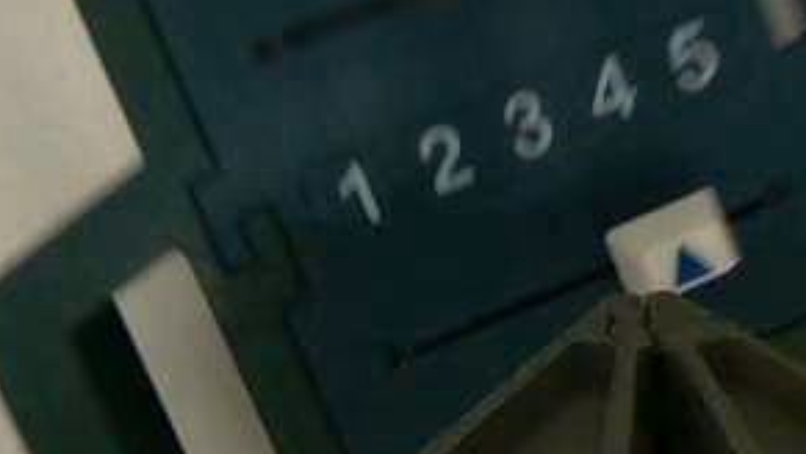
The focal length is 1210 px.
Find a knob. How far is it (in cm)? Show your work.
Location: (679, 244)
Edge pixels: (615, 272), (730, 224)
Size in pixels = sqrt((730 - 615)^2 + (272 - 224)^2) = 125 px
Physical size: about 2.1 cm
Distance from the camera = focal length * physical size / size in pixels = 1210 * 2.1 / 125 = 20.3 cm
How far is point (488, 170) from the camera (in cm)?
20.0
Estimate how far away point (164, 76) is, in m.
0.192
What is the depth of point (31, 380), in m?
0.194
